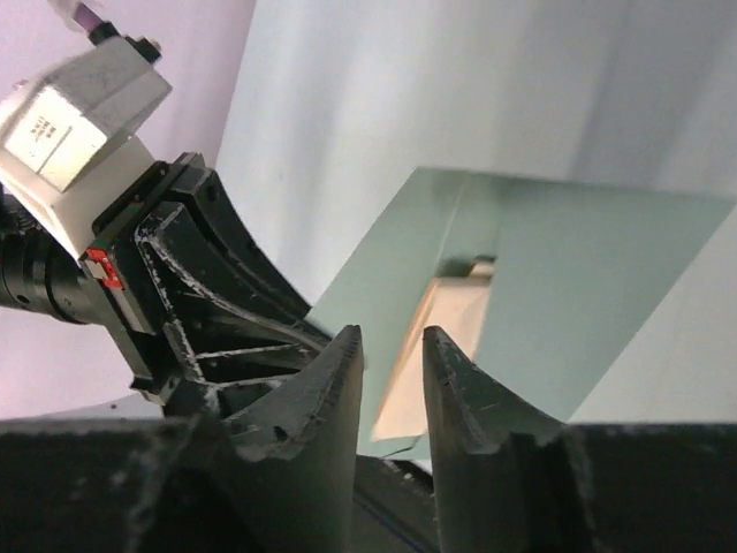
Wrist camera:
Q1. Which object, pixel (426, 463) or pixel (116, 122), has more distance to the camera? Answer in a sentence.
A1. Pixel (426, 463) is the more distant one.

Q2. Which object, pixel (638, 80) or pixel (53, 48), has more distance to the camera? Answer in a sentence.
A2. Pixel (53, 48) is the more distant one.

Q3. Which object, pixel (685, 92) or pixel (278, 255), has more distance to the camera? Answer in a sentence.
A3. Pixel (278, 255) is the more distant one.

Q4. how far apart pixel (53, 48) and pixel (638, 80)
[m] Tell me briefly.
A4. Approximately 0.678 m.

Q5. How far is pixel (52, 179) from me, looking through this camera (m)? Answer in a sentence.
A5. It's 0.173 m away.

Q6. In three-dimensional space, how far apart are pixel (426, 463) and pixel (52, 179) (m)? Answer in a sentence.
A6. They're about 0.406 m apart.

